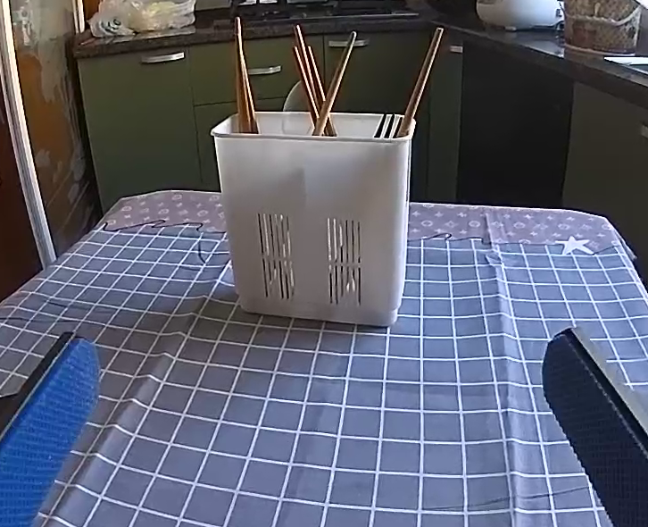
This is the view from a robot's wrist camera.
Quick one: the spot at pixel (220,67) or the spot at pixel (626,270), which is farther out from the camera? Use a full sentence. In terms of distance to the camera, between the spot at pixel (626,270) and the spot at pixel (220,67) the larger belongs to the spot at pixel (220,67).
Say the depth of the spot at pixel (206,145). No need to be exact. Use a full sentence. The z-distance from the camera to the spot at pixel (206,145) is 1.9 m.
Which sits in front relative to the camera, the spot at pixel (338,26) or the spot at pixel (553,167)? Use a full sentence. The spot at pixel (338,26) and the spot at pixel (553,167) differ in depth, and the closer of them is the spot at pixel (553,167).
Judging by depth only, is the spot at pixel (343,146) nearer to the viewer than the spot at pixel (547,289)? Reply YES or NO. YES.
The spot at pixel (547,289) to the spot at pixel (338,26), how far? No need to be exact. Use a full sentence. The spot at pixel (547,289) and the spot at pixel (338,26) are 1.6 m apart.
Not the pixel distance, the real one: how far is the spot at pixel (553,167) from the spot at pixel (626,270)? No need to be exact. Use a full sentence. Measured in 3D, the distance from the spot at pixel (553,167) to the spot at pixel (626,270) is 0.8 m.
